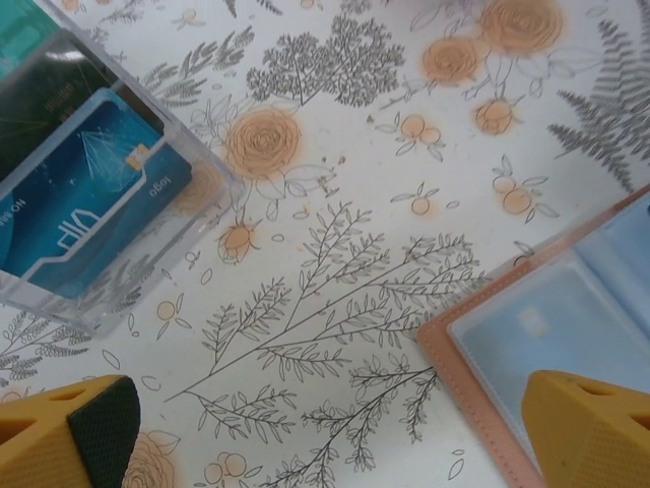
The surface at 127,64 is farther from the camera than the surface at 63,449 by 170 millimeters.
The surface at 562,188 and the surface at 508,410 differ in depth, and the closer of them is the surface at 508,410.
Relative to the camera, the surface at 599,136 sits at a depth of 183 millimeters.
Taking depth into account, the surface at 599,136 and the surface at 228,147 are 181 millimeters apart.
Of the surface at 376,450 and the surface at 228,147, the camera is farther from the surface at 228,147.
The vector from the surface at 376,450 to the surface at 562,188 has a length of 141 millimeters.
